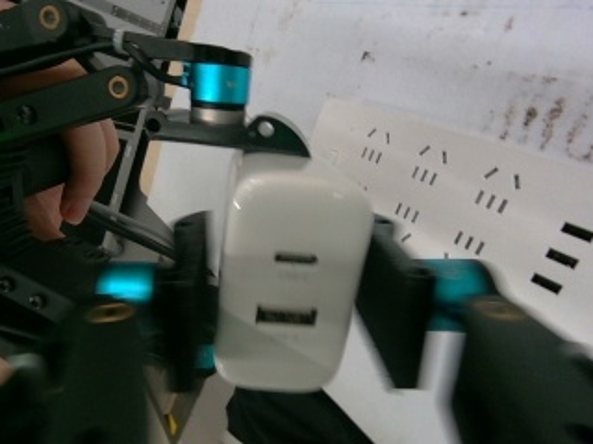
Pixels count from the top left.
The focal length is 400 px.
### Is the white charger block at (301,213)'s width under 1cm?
no

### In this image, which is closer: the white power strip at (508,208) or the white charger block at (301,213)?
white charger block

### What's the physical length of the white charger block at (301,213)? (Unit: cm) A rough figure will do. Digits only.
5

